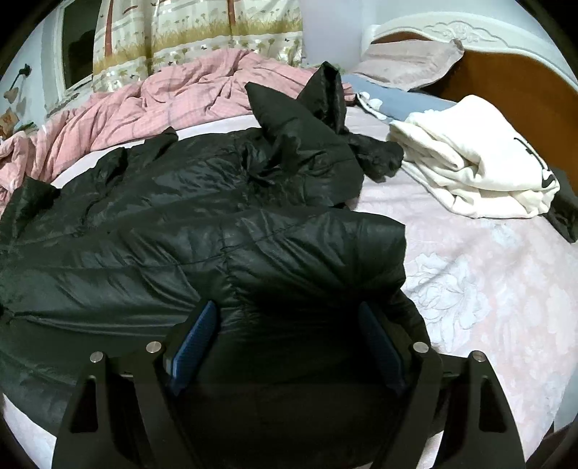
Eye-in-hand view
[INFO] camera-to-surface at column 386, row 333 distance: 0.079 m
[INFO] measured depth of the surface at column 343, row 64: 0.999 m
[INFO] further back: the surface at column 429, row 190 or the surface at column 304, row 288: the surface at column 429, row 190
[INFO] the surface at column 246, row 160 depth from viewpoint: 0.213 m
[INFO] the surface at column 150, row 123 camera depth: 0.419 m
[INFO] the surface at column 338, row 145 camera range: 0.176 m
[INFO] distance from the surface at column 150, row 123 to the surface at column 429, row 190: 0.605 m
